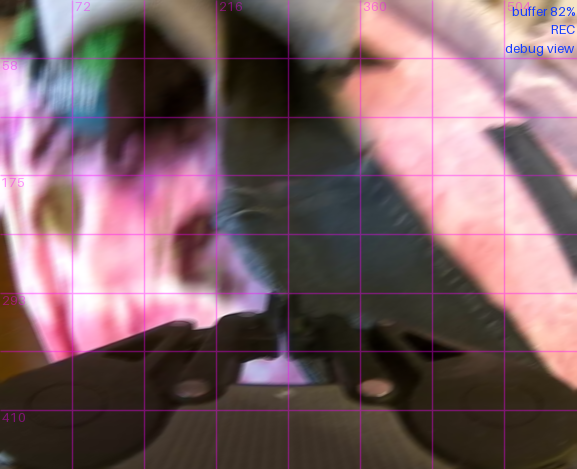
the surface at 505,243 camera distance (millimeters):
298
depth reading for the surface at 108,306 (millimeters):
179
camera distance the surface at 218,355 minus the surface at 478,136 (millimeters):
-329
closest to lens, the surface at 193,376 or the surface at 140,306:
surface at 193,376
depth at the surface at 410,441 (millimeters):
45
